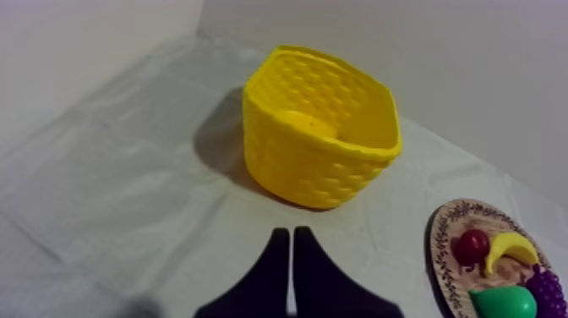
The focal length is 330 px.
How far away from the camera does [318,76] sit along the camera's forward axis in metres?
0.505

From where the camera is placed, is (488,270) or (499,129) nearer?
(488,270)

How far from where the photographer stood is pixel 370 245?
36.4 cm

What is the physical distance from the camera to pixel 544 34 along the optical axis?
1.565ft

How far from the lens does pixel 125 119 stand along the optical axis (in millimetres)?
423

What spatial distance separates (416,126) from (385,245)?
363 millimetres

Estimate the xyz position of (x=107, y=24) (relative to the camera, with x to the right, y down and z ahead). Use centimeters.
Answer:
(-28.3, -22.1, 43.6)

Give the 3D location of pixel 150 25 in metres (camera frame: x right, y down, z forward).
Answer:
(-0.250, -0.254, 0.538)

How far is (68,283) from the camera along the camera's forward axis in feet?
0.782

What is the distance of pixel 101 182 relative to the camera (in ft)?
1.107

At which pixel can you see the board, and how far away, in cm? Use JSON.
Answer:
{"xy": [448, 254], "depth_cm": 37.4}

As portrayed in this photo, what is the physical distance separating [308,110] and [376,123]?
128 millimetres

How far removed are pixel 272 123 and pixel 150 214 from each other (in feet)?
0.532

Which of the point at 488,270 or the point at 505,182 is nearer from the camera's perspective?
the point at 488,270

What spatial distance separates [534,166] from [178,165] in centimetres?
76.9

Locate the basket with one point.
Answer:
(321,127)

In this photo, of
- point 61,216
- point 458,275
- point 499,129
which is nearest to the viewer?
point 61,216

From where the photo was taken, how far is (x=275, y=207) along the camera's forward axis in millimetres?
380

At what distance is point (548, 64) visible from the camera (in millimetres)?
500
